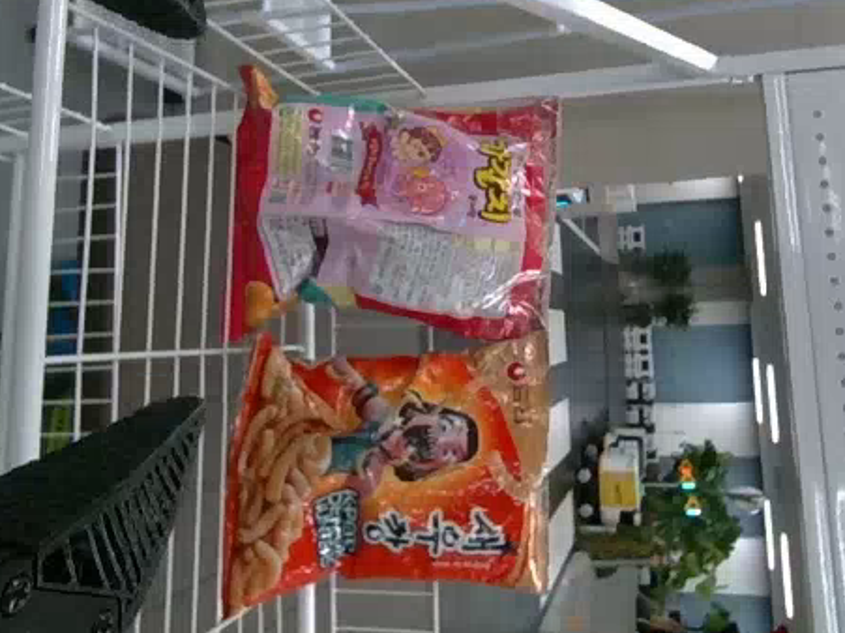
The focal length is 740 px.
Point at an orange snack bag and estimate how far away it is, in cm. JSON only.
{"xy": [377, 467], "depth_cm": 45.0}
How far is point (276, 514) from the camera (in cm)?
43.2
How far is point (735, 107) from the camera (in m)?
1.585
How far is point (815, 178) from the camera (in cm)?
48.7
